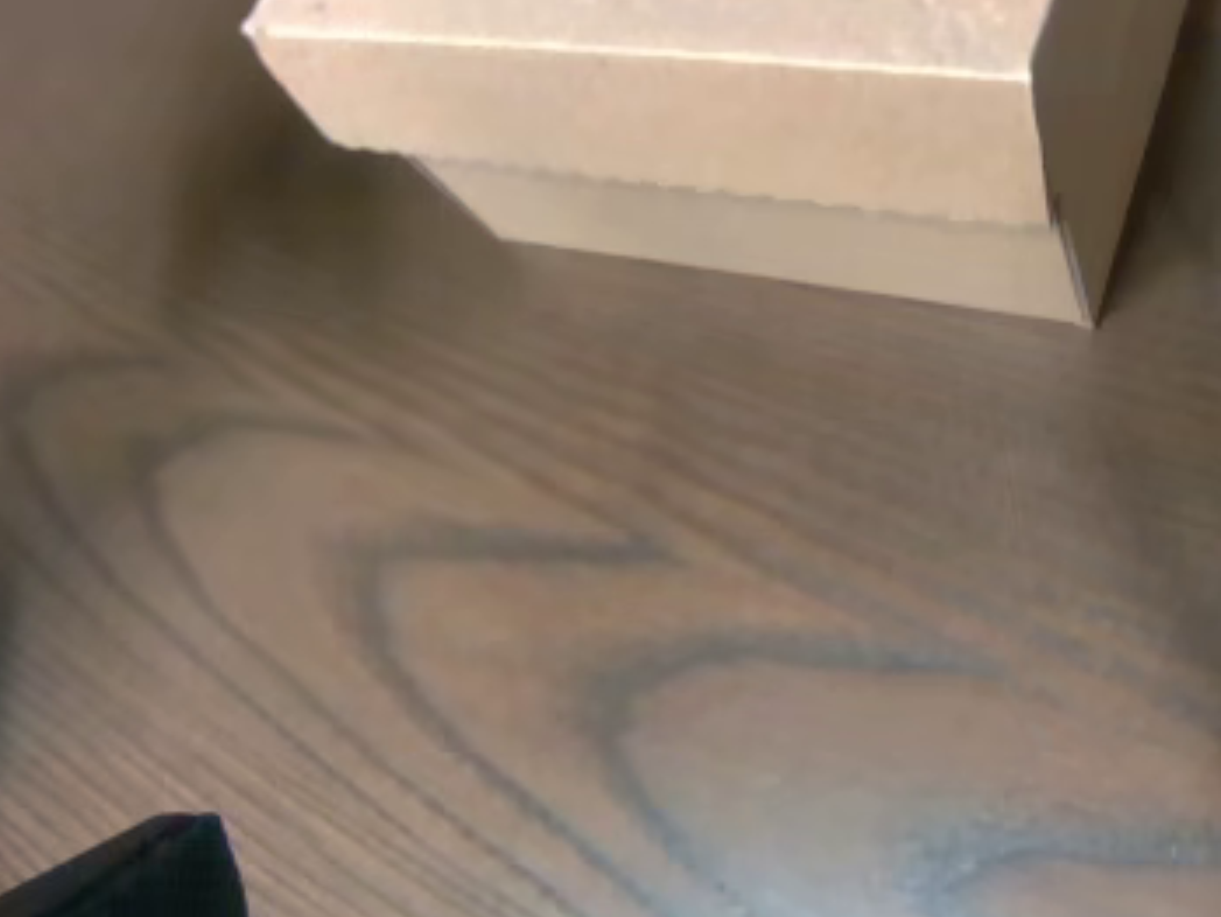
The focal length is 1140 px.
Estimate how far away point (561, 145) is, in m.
0.262
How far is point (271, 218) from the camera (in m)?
0.410
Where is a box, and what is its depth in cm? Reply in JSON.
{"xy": [792, 68], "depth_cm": 21.0}
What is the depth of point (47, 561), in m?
0.395
